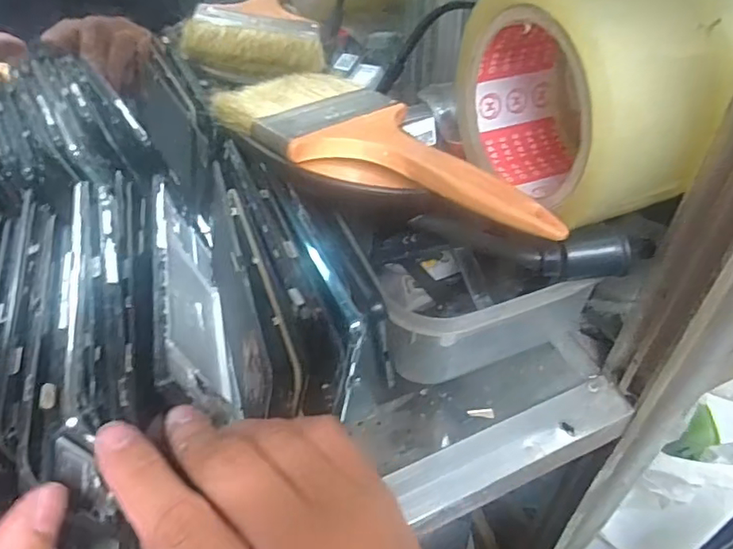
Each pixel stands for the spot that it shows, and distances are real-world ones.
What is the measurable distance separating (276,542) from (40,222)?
0.704 ft

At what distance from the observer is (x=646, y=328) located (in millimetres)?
261

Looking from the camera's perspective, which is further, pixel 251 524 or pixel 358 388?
pixel 358 388

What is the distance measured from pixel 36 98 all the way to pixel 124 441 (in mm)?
299

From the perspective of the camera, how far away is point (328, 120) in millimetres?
287

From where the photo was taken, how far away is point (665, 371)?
268 mm

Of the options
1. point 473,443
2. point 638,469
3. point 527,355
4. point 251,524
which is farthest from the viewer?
point 638,469

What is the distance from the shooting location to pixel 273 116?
280 mm

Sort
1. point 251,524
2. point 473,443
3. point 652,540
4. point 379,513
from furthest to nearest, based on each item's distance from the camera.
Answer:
point 652,540, point 473,443, point 379,513, point 251,524

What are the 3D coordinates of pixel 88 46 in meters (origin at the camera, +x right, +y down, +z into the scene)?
(-0.232, -0.190, 0.465)

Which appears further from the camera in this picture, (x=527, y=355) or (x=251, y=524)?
(x=527, y=355)

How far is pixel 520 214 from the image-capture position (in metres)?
0.24

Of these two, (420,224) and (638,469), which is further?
(638,469)

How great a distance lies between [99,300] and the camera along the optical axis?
252 mm

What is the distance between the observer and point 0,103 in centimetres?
38.3

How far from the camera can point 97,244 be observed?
0.28 metres

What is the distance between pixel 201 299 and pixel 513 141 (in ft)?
0.63

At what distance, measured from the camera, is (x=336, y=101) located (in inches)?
12.11

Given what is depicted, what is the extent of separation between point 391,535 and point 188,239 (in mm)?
216

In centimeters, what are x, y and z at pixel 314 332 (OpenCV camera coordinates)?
(-2.4, 2.6, 25.5)

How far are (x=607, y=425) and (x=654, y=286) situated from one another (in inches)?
3.15

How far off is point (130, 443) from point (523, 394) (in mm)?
195

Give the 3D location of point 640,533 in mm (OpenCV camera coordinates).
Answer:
(270, 255, 550)
